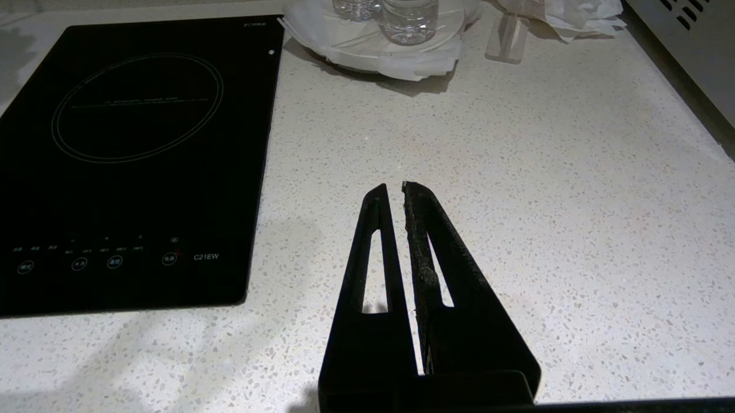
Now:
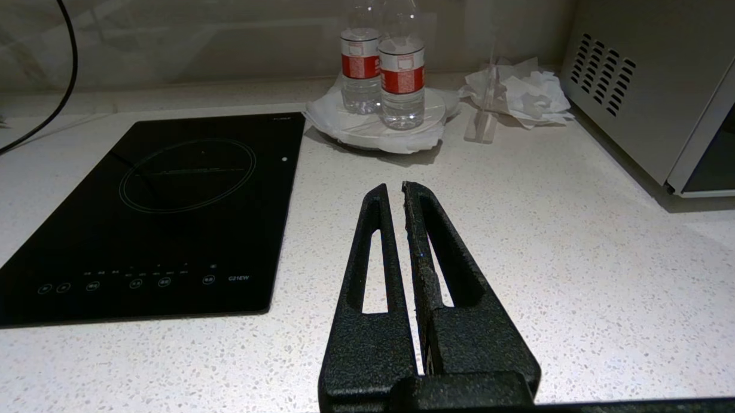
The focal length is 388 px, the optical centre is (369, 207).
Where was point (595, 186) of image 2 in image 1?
[647, 126]
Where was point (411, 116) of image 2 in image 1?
[421, 26]
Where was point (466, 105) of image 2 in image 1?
[488, 6]
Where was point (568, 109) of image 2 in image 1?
[619, 13]
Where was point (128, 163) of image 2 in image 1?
[61, 89]
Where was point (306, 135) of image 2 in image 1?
[286, 48]
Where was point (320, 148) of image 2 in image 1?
[304, 68]
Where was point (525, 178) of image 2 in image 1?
[561, 114]
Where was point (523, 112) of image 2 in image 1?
[563, 18]
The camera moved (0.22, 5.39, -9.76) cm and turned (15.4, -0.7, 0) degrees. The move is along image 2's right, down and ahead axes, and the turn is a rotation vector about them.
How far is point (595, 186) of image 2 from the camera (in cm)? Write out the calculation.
Same point in image 1: (647, 126)
Lens distortion: small
With the camera's turn undone = (647, 126) rotated by (-15.4, 0.7, 0) degrees = (649, 231)
Shift in x = 649 - 595 = 54 px
Pixels from centre = 649 - 369 = 280 px
Depth = (focal length * move right - pixels from centre * move ahead) / shift = (388 * 0.22 - 280 * (-9.76)) / 54 = (85.36 - (-2732.8)) / 54 = 2818.16 / 54 = 52.2 cm
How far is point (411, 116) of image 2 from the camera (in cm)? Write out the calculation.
Same point in image 1: (421, 26)
Lens distortion: small
With the camera's turn undone = (421, 26) rotated by (-15.4, 0.7, 0) degrees = (421, 141)
Shift in y = 141 - 116 = 25 px
Pixels from centre = 141 - 207 = -66 px
Depth = (focal length * move down - pixels from centre * move ahead) / shift = (388 * 5.39 - (-66) * (-9.76)) / 25 = (2091.32 - 644.16) / 25 = 1447.16 / 25 = 57.9 cm
